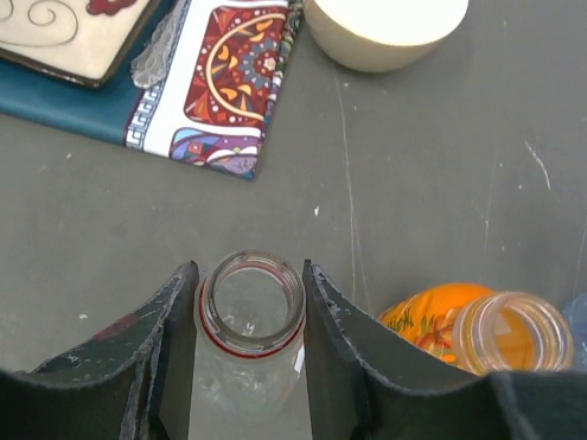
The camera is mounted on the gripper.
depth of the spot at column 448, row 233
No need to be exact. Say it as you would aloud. thirty-three centimetres
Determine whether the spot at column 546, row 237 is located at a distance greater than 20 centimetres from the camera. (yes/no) yes
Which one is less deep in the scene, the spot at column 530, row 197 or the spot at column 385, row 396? the spot at column 385, row 396
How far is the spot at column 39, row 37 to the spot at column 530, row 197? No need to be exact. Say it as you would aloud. thirty-seven centimetres
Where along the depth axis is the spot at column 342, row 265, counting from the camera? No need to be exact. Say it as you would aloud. thirty-one centimetres
